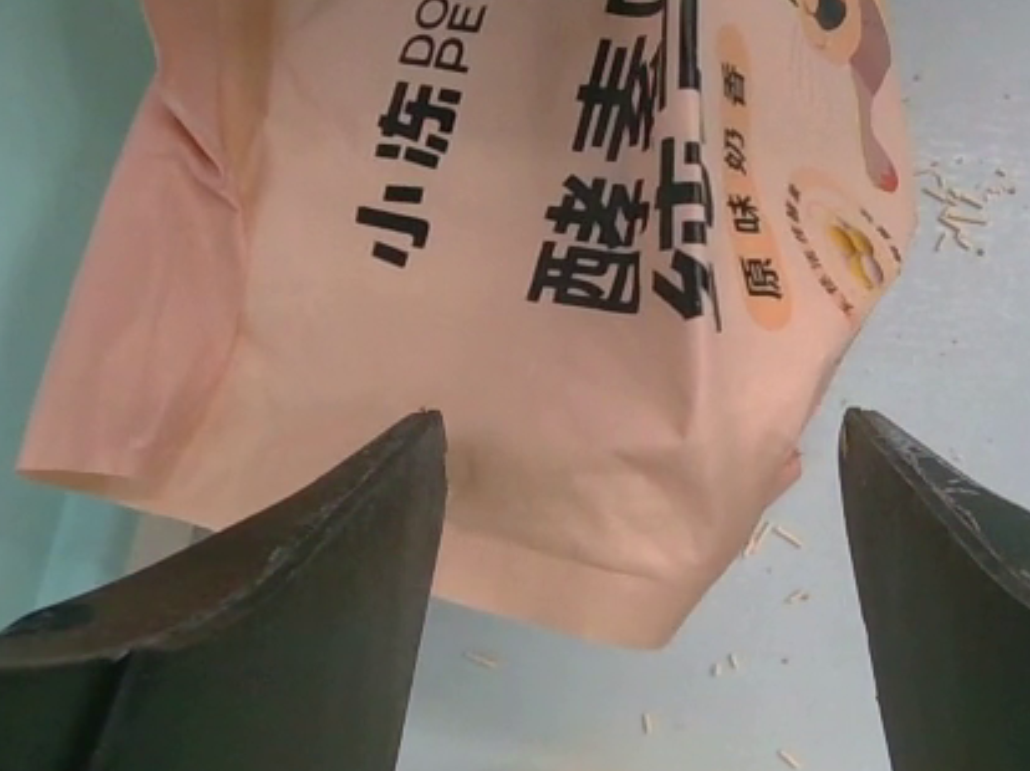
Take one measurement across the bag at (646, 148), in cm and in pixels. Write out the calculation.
True size ≈ 16.5 cm
Opposite edges: (156, 43), (912, 206)
Size in the image = √((912 − 156)² + (206 − 43)²) = 773 px
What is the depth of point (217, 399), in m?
0.18
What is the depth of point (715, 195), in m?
0.16
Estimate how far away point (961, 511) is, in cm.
10.5
